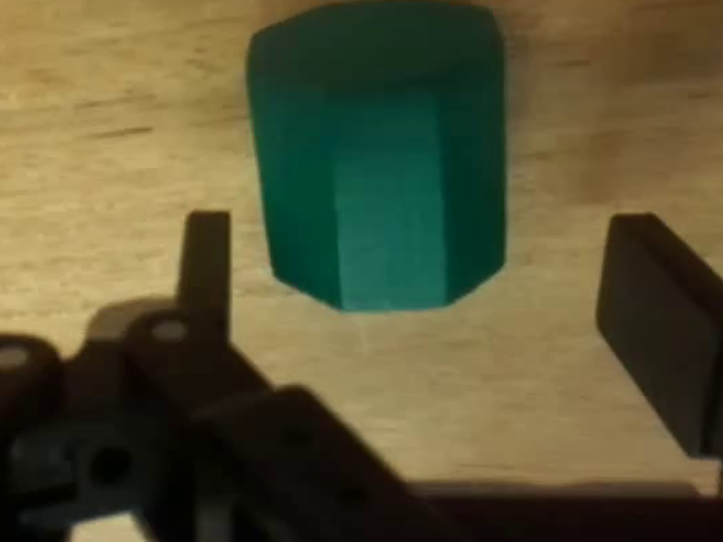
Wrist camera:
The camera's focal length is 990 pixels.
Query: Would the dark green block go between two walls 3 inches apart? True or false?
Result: True.
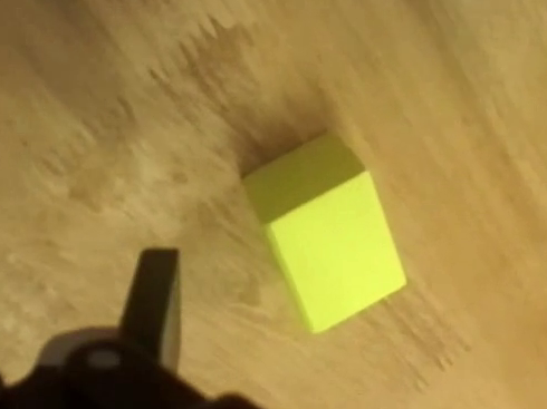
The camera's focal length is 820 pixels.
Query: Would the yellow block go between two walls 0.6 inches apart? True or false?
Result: False.
